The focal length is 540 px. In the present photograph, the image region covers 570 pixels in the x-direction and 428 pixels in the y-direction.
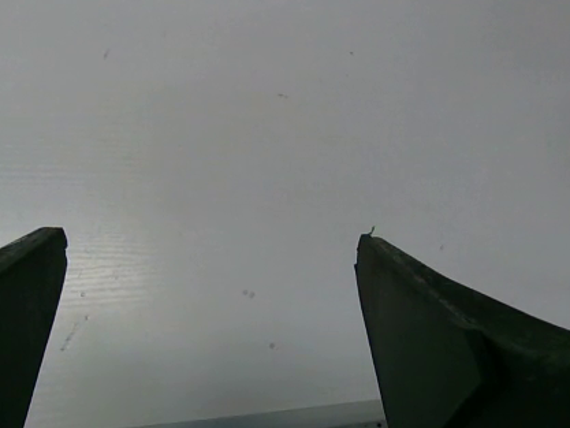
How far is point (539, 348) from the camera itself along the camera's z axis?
0.075 meters

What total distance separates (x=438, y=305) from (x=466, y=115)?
1.372 feet

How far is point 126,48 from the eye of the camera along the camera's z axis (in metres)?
0.400

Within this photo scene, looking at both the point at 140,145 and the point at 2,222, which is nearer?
the point at 2,222

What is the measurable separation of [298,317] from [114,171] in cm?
17.2

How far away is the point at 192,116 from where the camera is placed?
40.6 centimetres

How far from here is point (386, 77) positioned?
46.3 centimetres

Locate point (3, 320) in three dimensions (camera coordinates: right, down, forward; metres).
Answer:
(-0.058, 0.022, 0.106)

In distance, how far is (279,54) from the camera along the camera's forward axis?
43.8 centimetres

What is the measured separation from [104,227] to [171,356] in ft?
0.332

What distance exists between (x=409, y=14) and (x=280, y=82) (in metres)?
0.144

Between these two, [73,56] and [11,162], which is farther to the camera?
[73,56]

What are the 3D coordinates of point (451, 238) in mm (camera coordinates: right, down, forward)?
(134, 19, 452)

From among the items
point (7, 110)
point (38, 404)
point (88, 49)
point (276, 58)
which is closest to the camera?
point (38, 404)

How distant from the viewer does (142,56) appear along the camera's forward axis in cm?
40.3

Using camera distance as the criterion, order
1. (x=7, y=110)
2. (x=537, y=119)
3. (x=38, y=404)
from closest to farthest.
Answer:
(x=38, y=404) < (x=7, y=110) < (x=537, y=119)

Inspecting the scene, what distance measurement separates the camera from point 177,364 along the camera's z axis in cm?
37.1

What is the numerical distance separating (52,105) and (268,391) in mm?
259

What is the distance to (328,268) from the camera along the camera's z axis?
1.365 feet

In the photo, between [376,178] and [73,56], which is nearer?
[73,56]

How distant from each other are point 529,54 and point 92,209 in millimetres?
418

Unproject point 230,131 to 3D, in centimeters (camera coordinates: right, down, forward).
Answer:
(-4.3, -6.4, 41.3)

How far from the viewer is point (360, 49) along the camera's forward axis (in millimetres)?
461
